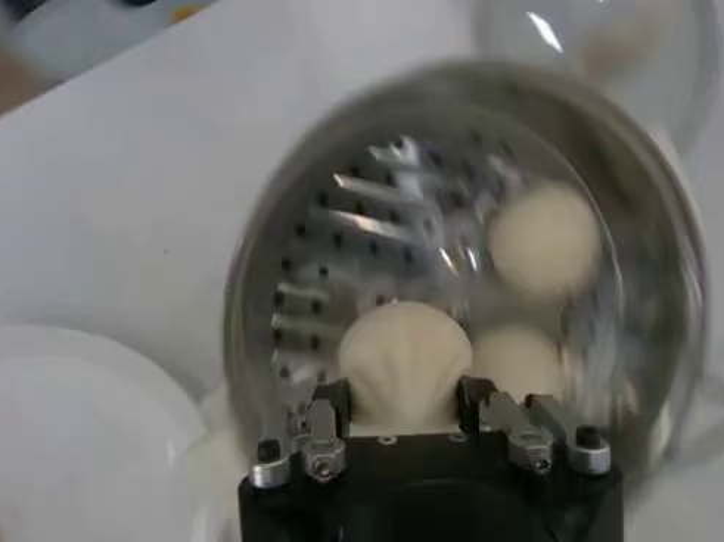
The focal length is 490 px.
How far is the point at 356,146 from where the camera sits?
30.4cm

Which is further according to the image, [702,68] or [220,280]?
[702,68]

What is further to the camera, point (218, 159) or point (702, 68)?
point (702, 68)

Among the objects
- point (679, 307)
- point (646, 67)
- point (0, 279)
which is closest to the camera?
point (679, 307)

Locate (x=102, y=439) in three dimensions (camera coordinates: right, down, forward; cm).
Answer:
(-23.0, 15.0, 43.4)

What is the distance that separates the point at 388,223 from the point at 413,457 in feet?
0.641

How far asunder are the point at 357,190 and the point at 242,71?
0.662ft

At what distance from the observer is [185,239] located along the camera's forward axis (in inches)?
17.21

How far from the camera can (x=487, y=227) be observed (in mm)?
328

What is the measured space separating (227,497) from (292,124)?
0.315 metres

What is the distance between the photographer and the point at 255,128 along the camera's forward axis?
444 millimetres

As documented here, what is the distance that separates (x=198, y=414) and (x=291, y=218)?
0.244 metres

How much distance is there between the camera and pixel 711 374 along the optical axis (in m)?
0.562

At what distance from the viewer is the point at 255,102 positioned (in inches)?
17.39

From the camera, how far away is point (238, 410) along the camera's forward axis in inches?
10.93

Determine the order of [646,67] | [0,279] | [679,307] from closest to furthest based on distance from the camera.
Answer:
[679,307]
[0,279]
[646,67]

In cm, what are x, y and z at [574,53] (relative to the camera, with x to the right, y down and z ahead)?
(22.4, -22.9, 50.5)

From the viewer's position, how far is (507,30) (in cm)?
49.0

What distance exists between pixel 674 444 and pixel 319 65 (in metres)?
0.413

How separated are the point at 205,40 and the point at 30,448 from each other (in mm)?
383

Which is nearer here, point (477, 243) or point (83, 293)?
point (477, 243)

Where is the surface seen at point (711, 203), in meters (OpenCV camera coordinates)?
(0.417, -0.080, 0.560)

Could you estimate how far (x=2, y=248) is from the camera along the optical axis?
40.5cm
